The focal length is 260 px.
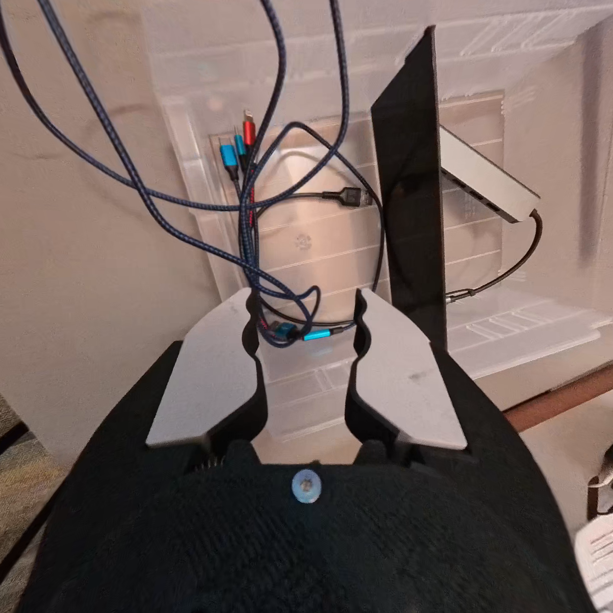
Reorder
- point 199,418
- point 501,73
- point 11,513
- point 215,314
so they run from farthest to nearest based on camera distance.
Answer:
point 11,513
point 501,73
point 215,314
point 199,418

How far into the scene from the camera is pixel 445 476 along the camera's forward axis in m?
0.06

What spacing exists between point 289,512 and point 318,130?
0.24 m

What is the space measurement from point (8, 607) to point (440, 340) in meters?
2.07

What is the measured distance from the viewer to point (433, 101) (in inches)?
5.73

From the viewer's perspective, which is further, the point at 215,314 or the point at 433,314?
the point at 433,314

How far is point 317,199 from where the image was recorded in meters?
0.22

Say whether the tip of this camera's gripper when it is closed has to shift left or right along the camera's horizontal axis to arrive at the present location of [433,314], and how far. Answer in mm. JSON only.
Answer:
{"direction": "right", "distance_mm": 96}

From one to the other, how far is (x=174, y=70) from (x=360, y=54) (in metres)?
0.10

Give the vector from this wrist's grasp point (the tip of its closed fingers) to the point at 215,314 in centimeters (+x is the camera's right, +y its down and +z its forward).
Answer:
(-3.7, 1.1, -4.0)

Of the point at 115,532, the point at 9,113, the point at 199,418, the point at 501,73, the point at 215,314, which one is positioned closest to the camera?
the point at 115,532

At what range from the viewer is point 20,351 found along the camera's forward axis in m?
0.20

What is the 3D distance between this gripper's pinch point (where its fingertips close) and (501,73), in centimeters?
23.1

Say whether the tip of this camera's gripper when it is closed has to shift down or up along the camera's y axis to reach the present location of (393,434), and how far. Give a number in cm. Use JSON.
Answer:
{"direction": "down", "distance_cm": 4.0}

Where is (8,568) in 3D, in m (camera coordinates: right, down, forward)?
(-0.747, 0.656, 0.644)

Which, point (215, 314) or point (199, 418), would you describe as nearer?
point (199, 418)

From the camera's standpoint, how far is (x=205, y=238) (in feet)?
0.56

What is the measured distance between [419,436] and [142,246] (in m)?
0.23

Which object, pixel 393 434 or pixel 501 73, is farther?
pixel 501 73

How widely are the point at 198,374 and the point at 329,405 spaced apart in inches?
4.80

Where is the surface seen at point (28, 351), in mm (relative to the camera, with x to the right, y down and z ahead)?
(-223, 36, 206)

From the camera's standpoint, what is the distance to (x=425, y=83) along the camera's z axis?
0.483 feet

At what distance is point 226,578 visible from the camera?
0.129 ft

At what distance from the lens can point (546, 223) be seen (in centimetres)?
23.3

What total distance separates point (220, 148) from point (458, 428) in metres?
0.21

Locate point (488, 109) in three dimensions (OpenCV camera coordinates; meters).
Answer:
(0.163, -0.176, 0.231)

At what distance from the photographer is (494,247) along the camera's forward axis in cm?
26.8
